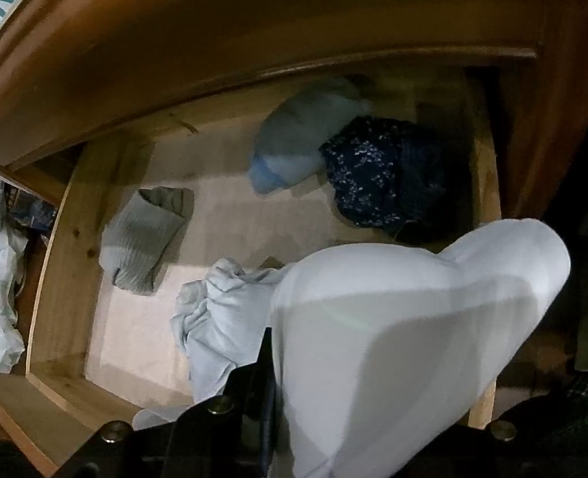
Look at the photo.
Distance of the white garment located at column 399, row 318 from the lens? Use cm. roughly 7.5 cm
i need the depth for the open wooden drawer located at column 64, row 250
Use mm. roughly 292 mm
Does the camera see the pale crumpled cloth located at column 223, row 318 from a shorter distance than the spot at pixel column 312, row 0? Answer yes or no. no
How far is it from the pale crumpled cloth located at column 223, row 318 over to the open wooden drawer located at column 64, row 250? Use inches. roughly 8.1 in
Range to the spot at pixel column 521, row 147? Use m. roughly 0.136 m
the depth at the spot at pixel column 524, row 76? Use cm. roughly 10.5 cm
